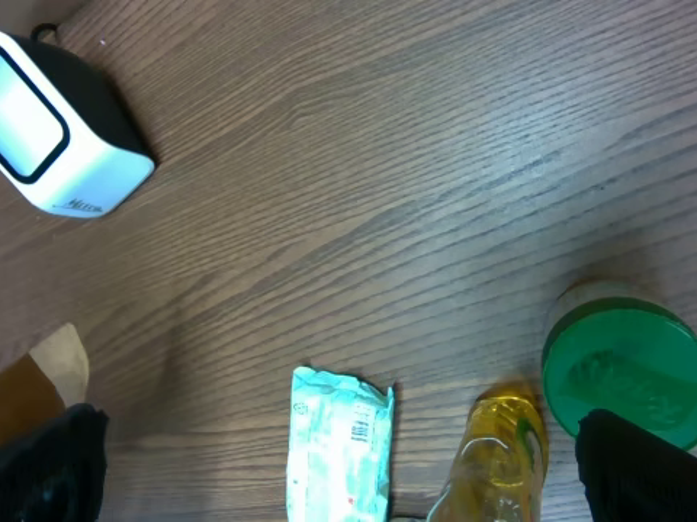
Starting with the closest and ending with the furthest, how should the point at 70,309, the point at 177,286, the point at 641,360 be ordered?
1. the point at 641,360
2. the point at 177,286
3. the point at 70,309

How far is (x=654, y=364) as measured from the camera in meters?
0.19

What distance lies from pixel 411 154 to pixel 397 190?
0.081 ft

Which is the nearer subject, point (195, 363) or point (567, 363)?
point (567, 363)

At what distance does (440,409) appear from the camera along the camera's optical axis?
1.018 feet

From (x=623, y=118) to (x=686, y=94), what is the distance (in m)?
0.03

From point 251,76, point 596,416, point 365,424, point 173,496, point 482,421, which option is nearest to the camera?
point 596,416

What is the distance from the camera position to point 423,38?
289mm

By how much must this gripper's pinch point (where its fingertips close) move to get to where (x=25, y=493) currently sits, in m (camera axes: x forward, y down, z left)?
(-0.022, 0.002, 0.051)

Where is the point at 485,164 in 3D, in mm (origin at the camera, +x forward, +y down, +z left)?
(282, -58, -83)

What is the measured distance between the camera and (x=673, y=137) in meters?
0.24

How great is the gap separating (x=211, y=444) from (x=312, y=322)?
15.0 centimetres

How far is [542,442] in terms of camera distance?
26.8 centimetres

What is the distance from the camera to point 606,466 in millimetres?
84

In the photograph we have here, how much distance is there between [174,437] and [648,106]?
42.3 centimetres

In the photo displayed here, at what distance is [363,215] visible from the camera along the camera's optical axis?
0.32m

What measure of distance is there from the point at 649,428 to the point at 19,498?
212 mm

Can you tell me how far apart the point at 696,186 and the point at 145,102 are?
385 millimetres

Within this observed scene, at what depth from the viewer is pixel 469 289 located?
0.29 metres

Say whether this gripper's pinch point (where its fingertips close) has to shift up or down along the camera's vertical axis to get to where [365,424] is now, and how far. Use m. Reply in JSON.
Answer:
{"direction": "down", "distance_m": 0.073}

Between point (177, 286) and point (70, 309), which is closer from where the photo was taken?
point (177, 286)

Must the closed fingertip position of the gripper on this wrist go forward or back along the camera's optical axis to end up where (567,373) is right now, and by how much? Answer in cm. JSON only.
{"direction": "forward", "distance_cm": 10.4}

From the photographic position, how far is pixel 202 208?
371 millimetres

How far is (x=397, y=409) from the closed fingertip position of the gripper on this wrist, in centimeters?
24.0

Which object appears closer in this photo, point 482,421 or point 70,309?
point 482,421

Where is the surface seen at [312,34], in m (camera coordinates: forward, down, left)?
(0.318, -0.154, 0.024)

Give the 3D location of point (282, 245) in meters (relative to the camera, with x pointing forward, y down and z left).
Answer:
(0.345, -0.011, 0.048)
